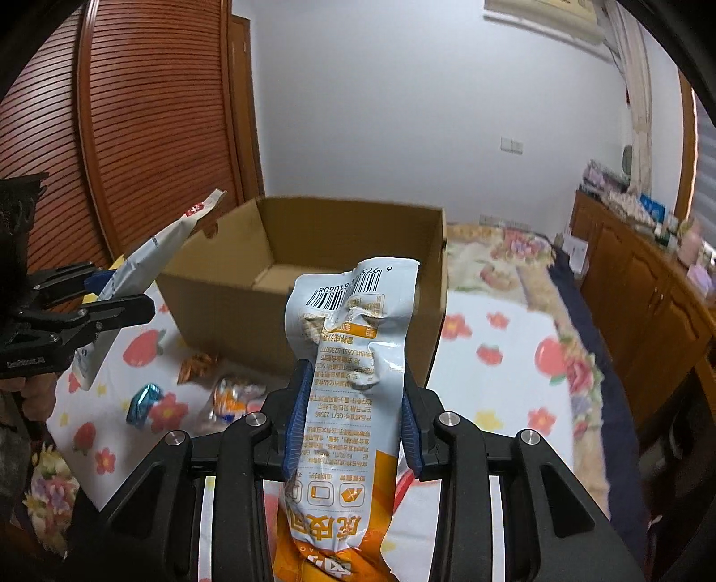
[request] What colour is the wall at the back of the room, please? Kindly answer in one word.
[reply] White
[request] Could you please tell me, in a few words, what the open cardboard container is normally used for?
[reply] Storing or carrying things
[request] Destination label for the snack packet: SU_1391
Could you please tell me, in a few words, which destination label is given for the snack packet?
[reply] SU_1391
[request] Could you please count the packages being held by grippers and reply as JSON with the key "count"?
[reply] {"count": 2}
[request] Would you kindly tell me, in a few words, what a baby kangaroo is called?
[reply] A joey
[request] Please tell me whether the white pouch at column 152, row 255 or the orange wrapper at column 197, row 365 is farther from the camera.
[reply] orange wrapper
